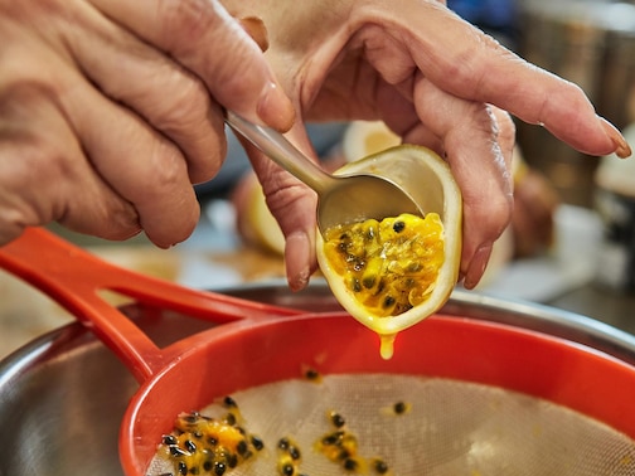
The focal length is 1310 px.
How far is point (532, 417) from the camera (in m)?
0.532
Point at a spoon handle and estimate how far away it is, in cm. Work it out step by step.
Location: (281, 153)
Endpoints: (227, 112), (328, 187)
Size in pixels = √((328 - 227)² + (187 - 112)²) = 126 px
Real size ≈ 4.5 cm
Depth = focal length · real size / size in pixels = 1310 · 4.5 / 126 = 46.8 cm
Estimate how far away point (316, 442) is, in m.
0.540
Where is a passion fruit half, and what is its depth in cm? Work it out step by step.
Location: (397, 248)
Endpoints: (382, 354), (430, 150)
Size in pixels = √((430 - 382)² + (354 - 150)²) = 210 px
Real size ≈ 8.0 cm
Depth = focal length · real size / size in pixels = 1310 · 8.0 / 210 = 49.9 cm
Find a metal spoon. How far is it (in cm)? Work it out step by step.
Location: (326, 185)
Endpoints: (226, 120), (422, 215)
Size in pixels = √((422 - 226)² + (215 - 120)²) = 218 px
Real size ≈ 8.5 cm
Depth = focal length · real size / size in pixels = 1310 · 8.5 / 218 = 51.1 cm
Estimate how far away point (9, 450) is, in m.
0.476
